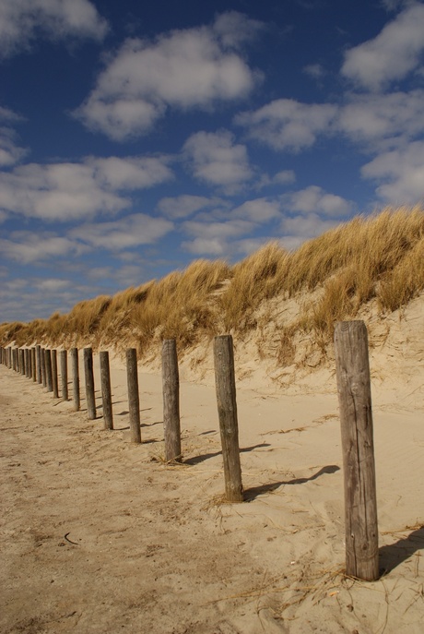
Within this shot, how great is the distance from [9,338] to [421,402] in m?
38.4

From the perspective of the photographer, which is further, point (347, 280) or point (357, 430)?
point (347, 280)

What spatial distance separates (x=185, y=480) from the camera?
5.27 meters

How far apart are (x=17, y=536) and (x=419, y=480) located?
12.6ft

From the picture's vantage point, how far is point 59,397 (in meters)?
14.0

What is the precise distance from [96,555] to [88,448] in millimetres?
3654

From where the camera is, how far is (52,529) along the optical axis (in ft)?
13.8

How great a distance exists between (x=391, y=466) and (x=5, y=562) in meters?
3.86

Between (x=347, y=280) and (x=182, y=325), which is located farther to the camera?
(x=182, y=325)

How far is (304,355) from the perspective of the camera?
9.92m

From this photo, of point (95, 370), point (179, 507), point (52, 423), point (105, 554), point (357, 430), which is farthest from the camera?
point (95, 370)

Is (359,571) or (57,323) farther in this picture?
(57,323)

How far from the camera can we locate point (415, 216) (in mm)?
10547

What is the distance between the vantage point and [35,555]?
370cm

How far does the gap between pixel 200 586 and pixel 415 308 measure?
696cm

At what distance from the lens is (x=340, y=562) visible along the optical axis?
318cm

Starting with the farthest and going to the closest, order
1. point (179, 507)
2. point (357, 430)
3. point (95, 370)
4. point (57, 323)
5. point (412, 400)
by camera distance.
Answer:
point (57, 323) > point (95, 370) > point (412, 400) > point (179, 507) > point (357, 430)

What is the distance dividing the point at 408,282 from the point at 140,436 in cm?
569

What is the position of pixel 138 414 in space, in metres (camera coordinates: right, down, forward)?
(-1.14, 1.52, 7.22)

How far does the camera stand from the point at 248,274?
41.4 ft

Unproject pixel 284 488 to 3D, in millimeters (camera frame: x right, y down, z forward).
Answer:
(727, 1722, 4660)

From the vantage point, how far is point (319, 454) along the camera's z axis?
5.75 metres

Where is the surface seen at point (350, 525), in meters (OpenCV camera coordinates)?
(0.87, 1.30, 2.90)
